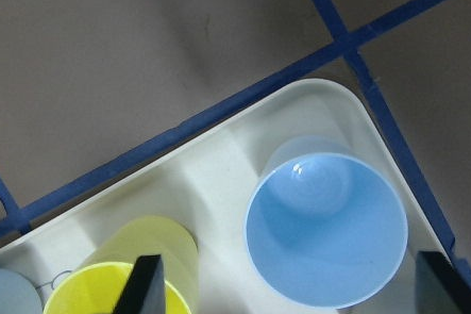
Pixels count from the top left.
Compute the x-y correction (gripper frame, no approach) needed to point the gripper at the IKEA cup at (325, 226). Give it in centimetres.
The sideways and vertical offset from the gripper's axis to the IKEA cup at (325, 226) is 3.4 centimeters right and 4.1 centimeters down.
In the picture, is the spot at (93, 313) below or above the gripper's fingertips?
The spot at (93, 313) appears below the gripper's fingertips in the picture.
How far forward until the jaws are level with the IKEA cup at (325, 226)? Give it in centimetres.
Counting only the direction the gripper points, the IKEA cup at (325, 226) is ahead of the jaw tips by 14.3 centimeters.
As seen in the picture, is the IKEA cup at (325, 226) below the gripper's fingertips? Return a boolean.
False.
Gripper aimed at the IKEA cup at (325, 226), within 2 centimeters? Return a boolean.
False
